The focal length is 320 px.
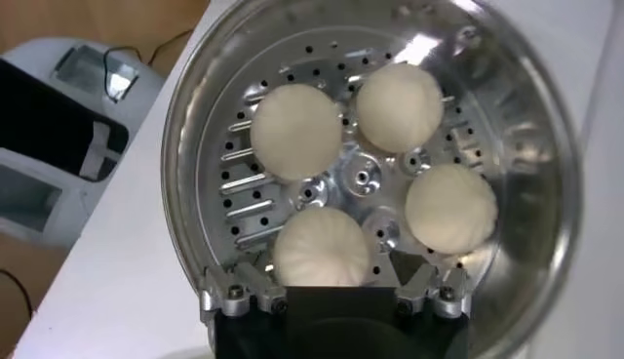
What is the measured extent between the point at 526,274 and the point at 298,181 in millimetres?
191

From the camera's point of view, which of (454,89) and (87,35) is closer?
(454,89)

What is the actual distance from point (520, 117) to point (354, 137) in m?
0.141

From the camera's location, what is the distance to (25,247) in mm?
1012

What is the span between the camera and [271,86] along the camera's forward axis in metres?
0.285

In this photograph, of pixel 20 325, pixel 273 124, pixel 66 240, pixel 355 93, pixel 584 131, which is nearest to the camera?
pixel 273 124

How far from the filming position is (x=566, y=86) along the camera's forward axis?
0.525 metres

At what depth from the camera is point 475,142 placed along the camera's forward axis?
0.304 meters

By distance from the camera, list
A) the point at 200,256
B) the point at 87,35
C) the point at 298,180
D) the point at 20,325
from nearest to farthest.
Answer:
the point at 200,256 → the point at 298,180 → the point at 20,325 → the point at 87,35

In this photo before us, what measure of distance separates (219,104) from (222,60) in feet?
0.123

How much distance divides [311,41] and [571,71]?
1.611 ft

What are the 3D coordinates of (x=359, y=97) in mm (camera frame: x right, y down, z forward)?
(38, -75, 281)

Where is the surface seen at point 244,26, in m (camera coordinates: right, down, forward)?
(-0.051, -0.111, 0.229)

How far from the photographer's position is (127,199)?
0.390 meters

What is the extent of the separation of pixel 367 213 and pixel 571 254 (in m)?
0.151

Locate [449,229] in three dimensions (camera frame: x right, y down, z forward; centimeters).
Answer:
(10.7, 3.7, 25.8)

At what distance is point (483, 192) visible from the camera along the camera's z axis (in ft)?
0.843

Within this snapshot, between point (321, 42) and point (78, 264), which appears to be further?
point (78, 264)

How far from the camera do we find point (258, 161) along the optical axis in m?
0.272

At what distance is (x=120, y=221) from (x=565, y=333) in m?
0.573

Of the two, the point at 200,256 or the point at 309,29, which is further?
the point at 309,29

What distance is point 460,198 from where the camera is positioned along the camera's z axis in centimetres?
25.6

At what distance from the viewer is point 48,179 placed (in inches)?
32.26
